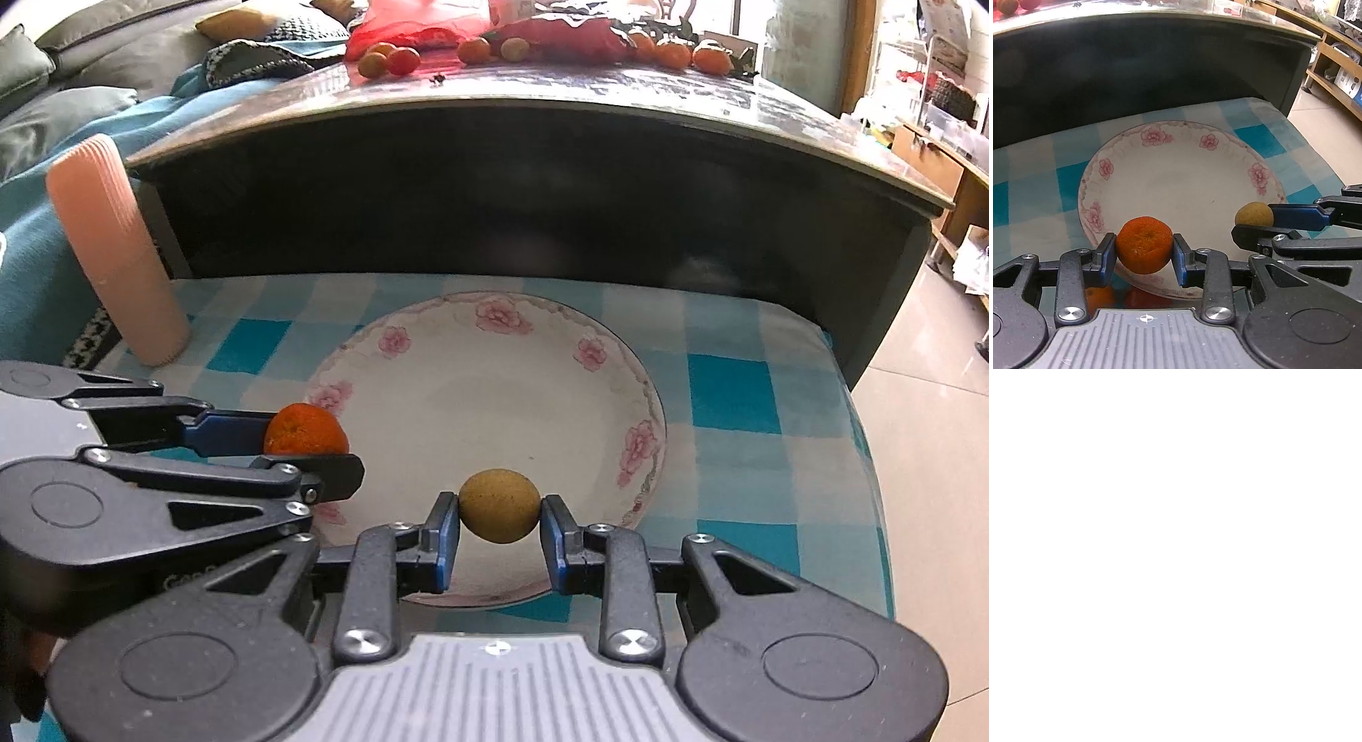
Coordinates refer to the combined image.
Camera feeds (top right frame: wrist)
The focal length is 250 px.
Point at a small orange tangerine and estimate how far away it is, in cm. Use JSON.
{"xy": [1144, 244], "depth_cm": 13.0}
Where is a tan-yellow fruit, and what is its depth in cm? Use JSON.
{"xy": [1253, 214], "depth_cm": 15.9}
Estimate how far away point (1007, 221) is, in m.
0.209
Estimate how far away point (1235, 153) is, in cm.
24.6
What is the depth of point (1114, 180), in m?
0.231
